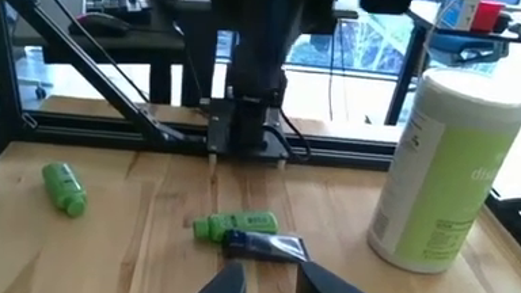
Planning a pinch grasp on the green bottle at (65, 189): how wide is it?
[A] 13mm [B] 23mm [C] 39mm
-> C
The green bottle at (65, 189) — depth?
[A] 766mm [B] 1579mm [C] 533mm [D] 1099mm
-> C
